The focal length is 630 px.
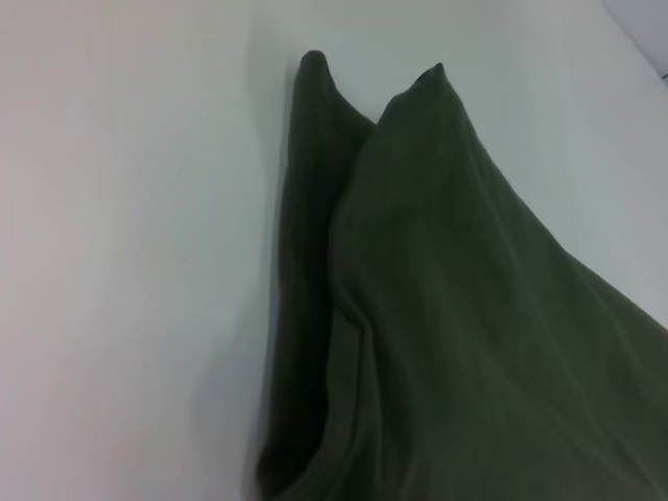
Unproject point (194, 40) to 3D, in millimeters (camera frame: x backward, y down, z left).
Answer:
(-262, -88, 54)

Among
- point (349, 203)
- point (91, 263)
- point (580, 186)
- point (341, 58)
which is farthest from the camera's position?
point (580, 186)

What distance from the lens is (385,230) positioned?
0.235 m

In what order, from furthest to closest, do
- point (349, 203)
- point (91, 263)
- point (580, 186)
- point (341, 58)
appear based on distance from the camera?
point (580, 186) → point (341, 58) → point (349, 203) → point (91, 263)

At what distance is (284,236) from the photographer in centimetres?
23.2

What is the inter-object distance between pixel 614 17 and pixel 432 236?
0.939 m

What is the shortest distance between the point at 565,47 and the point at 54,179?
0.648 metres

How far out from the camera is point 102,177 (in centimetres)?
20.0

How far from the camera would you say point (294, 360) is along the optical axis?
0.211 meters

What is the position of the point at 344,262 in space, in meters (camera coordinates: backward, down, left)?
(-0.220, 0.003, -0.006)

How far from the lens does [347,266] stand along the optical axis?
220mm

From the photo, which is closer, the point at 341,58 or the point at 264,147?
the point at 264,147

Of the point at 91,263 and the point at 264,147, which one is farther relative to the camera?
the point at 264,147

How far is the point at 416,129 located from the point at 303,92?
5.2 centimetres

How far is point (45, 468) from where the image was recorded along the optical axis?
5.97 inches

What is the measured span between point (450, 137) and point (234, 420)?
0.463ft

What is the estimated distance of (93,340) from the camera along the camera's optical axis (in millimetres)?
175

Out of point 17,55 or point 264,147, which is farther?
point 264,147

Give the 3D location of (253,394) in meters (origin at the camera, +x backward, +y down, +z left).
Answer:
(-0.205, 0.045, 0.024)

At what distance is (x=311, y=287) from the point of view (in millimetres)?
223

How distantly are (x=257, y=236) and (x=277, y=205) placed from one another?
0.82 inches

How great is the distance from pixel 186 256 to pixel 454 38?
1.101 feet

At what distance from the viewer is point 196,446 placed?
0.184m
